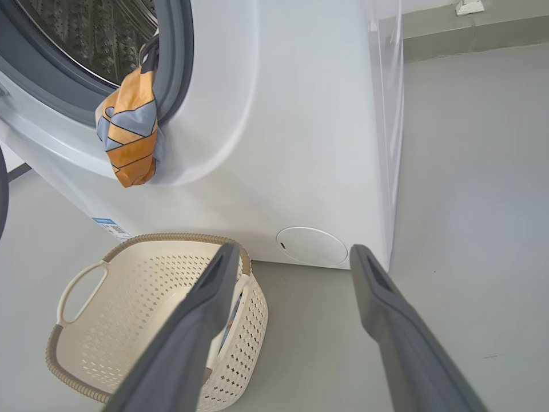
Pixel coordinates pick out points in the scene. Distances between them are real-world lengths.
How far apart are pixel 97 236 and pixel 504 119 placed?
3.276ft

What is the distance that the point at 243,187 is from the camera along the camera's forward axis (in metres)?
0.346

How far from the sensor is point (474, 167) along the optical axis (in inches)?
19.57

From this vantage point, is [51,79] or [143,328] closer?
[51,79]

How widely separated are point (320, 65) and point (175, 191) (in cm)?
27.7

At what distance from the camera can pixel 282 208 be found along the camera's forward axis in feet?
1.172

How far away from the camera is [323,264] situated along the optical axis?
0.442m

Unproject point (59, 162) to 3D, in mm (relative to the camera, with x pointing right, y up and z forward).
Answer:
(-337, 68, 440)

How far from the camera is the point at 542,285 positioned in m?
0.342

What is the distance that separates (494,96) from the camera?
1.959ft

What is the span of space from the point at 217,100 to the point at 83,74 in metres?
0.266

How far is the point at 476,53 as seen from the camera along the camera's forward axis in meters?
0.720

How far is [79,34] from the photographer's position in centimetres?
42.1

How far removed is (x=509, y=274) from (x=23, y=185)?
1641mm

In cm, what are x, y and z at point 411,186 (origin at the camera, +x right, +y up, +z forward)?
(26.0, 3.7, 51.9)

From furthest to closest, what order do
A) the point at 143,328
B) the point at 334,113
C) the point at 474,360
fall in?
the point at 143,328 > the point at 474,360 > the point at 334,113

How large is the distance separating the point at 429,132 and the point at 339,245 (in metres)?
0.392

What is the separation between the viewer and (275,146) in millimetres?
277

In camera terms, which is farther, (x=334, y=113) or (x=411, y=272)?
(x=411, y=272)

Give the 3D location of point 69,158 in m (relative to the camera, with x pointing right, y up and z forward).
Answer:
(-0.310, 0.071, 0.425)

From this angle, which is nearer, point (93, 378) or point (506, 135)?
point (93, 378)

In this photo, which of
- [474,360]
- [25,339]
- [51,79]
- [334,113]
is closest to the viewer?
[334,113]

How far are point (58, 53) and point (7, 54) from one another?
0.207 feet
